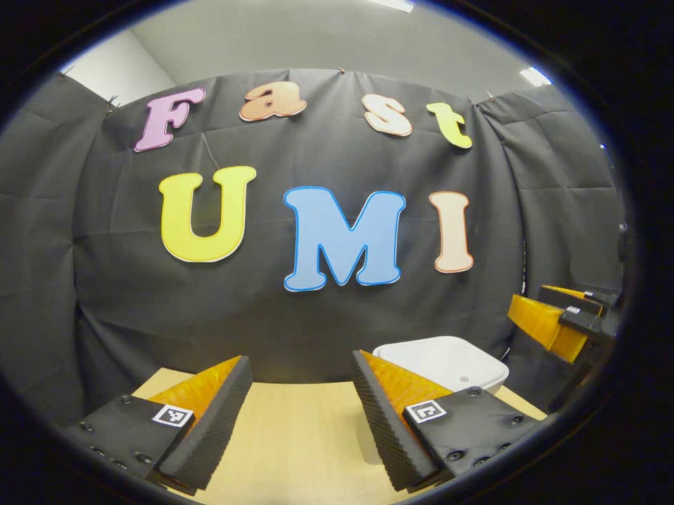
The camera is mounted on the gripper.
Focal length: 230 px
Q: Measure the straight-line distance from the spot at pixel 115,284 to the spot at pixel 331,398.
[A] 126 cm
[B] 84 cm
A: [B] 84 cm
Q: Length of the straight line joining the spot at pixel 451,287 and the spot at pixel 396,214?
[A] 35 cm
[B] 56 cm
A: [A] 35 cm
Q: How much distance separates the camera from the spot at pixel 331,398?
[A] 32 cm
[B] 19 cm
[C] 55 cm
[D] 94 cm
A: [C] 55 cm
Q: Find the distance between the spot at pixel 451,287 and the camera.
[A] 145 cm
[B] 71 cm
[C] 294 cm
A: [B] 71 cm
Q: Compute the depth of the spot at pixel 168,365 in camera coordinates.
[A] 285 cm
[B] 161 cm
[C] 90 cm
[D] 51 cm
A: [D] 51 cm
